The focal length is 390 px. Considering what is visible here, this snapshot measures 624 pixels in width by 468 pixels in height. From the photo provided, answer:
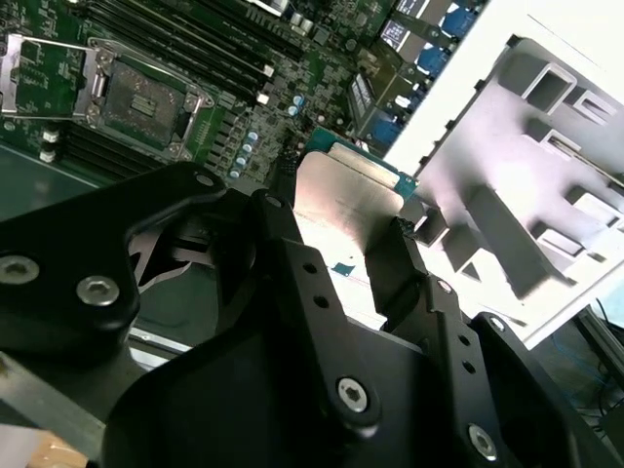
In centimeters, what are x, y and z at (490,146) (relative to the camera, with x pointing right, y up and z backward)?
(16.7, 7.9, -35.5)

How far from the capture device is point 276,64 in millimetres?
302

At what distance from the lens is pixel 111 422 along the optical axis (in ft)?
0.176

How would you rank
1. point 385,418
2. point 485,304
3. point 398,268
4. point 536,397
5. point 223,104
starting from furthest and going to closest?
1. point 485,304
2. point 223,104
3. point 398,268
4. point 536,397
5. point 385,418

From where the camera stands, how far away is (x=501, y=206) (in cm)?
34.6

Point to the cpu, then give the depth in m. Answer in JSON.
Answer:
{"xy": [343, 190], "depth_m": 0.143}

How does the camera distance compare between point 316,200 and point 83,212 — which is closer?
point 83,212

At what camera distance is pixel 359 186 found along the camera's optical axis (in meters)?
0.142

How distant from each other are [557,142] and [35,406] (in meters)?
0.383

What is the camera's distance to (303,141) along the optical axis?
1.096 feet

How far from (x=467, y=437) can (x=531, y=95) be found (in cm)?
32.8

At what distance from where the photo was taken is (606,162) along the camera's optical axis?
36.0cm

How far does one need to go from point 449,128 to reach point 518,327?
29.6 cm

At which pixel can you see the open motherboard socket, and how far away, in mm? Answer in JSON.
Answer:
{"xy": [141, 97], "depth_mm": 317}

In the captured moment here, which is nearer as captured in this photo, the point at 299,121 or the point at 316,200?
the point at 316,200

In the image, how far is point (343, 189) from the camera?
143 millimetres

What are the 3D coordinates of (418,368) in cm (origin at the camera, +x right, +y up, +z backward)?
(2.4, -3.0, -8.4)

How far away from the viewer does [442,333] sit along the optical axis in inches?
3.61

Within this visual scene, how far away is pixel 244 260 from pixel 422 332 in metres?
0.050
